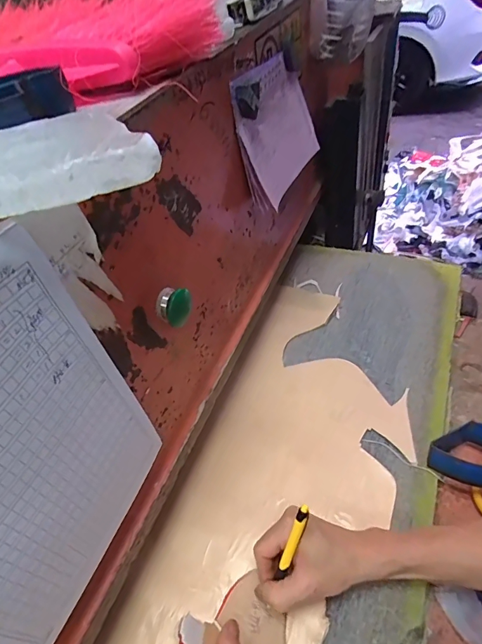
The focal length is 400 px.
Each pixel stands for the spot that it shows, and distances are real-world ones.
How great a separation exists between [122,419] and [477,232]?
2.291 meters

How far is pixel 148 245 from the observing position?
35.3cm

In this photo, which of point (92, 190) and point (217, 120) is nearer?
point (92, 190)

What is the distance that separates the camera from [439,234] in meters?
2.201

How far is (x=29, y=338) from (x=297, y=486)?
38.8 cm

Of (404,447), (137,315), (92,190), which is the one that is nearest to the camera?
(92,190)

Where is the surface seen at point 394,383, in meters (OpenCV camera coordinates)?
(0.231, 0.092, 0.598)

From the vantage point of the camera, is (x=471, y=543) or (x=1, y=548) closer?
(x=1, y=548)

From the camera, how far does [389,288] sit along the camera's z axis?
0.734 m

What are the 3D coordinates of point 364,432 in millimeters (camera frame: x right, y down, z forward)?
(169, 151, 543)

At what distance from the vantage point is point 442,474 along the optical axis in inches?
19.18

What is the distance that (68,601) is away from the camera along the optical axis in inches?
12.53

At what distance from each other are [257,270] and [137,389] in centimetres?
29.1

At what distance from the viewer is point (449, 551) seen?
1.268 ft

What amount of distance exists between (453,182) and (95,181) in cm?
275.1

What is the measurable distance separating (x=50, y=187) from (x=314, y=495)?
45.3cm

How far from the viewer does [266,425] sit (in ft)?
1.876

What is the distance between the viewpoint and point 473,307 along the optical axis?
0.708 metres

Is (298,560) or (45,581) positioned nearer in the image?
(45,581)

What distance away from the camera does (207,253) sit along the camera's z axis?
0.455 metres

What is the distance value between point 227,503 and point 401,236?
216.0 centimetres

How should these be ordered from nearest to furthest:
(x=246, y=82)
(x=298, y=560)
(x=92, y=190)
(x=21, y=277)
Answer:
(x=92, y=190) → (x=21, y=277) → (x=298, y=560) → (x=246, y=82)

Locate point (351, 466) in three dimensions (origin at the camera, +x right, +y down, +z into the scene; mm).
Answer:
(142, 187, 513)
